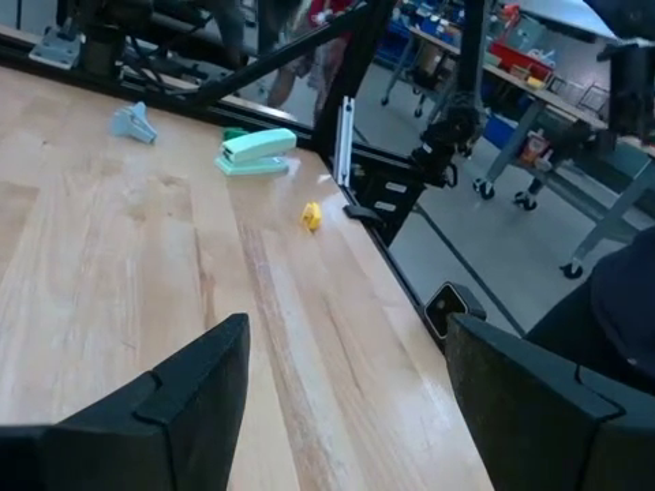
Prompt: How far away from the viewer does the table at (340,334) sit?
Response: 15.4 in.

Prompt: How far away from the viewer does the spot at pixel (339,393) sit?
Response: 13.1 in.

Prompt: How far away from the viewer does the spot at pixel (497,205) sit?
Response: 158.5 in.

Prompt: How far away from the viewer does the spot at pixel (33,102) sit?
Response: 19.9 in.

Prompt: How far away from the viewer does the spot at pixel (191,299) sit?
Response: 13.8 in.

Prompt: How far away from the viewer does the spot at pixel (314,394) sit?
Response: 12.7 in.

